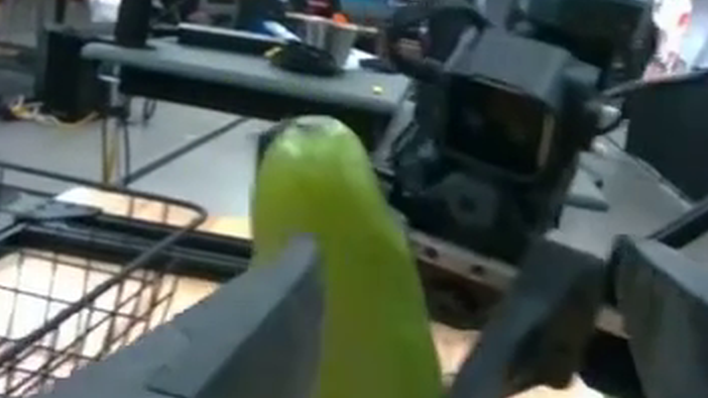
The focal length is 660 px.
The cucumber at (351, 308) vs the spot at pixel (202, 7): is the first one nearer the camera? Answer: yes
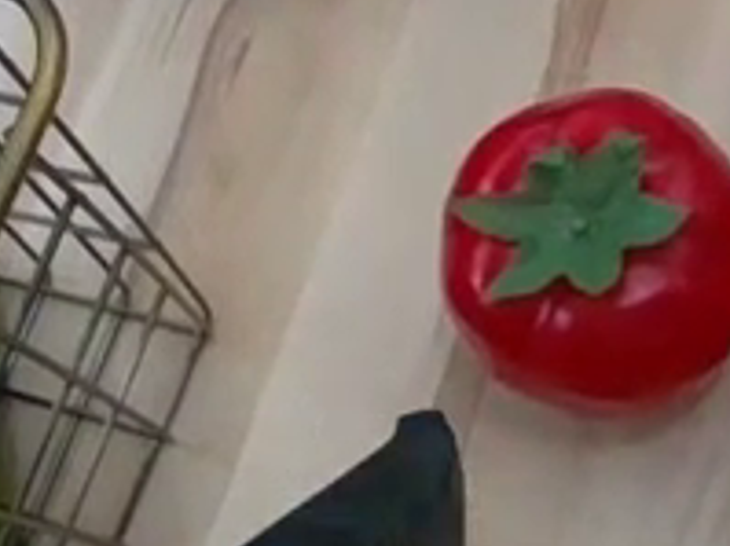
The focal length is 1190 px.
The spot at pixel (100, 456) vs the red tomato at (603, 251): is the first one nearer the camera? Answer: no
